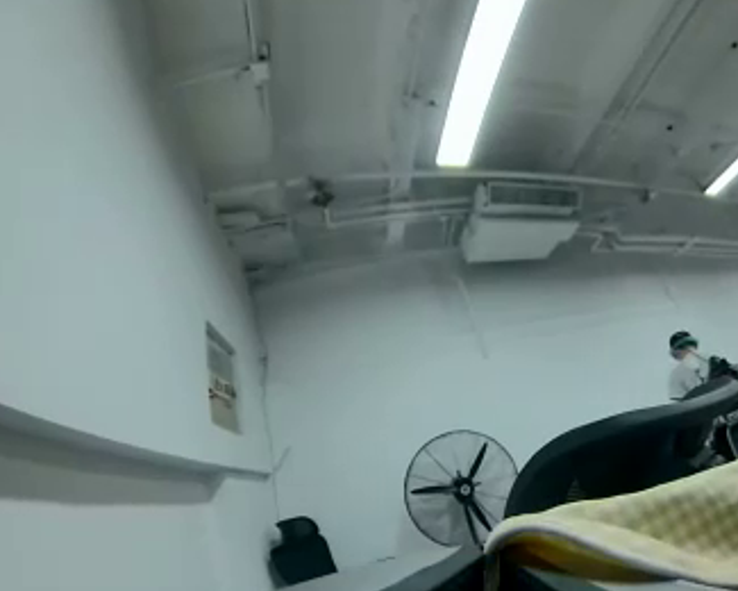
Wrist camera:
Is distance camera to the point at 491,85 smaller than 84 centimeters? True or false?
=> False.
How far off is the point at 641,278 from whoever took this picture, in centimeters? Just the number.
=> 327
Say how far the point at 275,410 is from the point at 641,278. Measure in centimeters. Just the number.
=> 411
